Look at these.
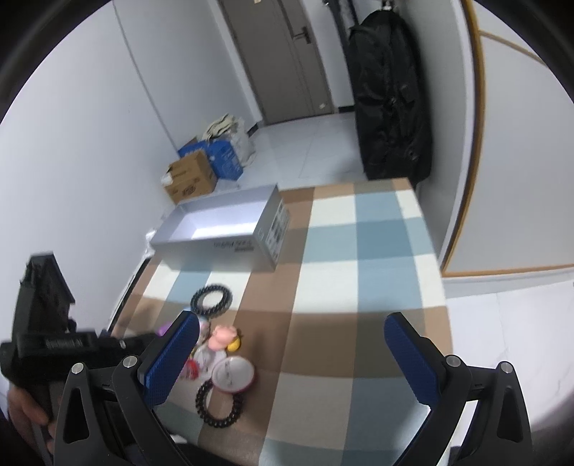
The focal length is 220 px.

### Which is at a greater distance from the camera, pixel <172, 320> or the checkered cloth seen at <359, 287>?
pixel <172, 320>

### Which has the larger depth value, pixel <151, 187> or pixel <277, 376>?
pixel <151, 187>

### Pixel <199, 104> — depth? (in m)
1.370 metres

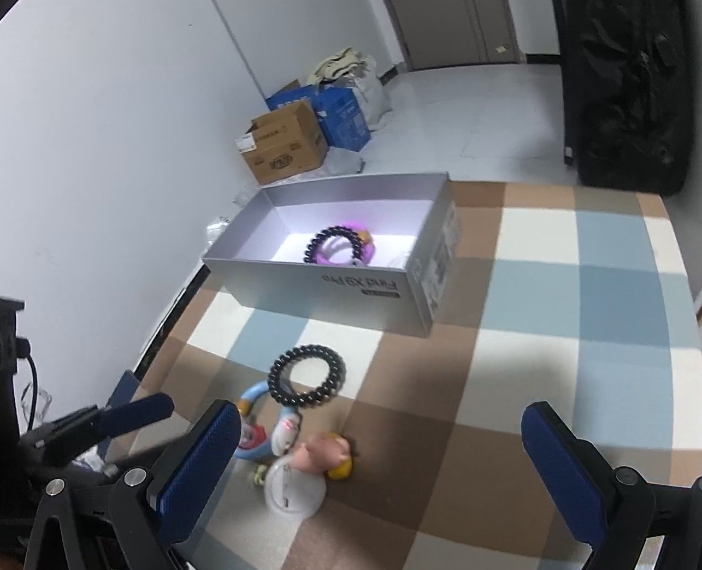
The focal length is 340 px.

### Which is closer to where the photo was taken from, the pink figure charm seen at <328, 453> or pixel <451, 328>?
the pink figure charm seen at <328, 453>

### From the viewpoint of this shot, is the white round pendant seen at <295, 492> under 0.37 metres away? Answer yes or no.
yes

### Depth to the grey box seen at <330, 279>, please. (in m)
0.198 metres

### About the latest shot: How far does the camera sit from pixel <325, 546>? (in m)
0.140 metres

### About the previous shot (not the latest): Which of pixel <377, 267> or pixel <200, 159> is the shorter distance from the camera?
pixel <377, 267>

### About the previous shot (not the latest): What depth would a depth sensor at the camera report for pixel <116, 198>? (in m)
0.822 metres

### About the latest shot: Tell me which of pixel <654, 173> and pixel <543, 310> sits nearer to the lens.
pixel <543, 310>

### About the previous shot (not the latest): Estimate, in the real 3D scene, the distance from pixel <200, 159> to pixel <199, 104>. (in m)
0.768 metres

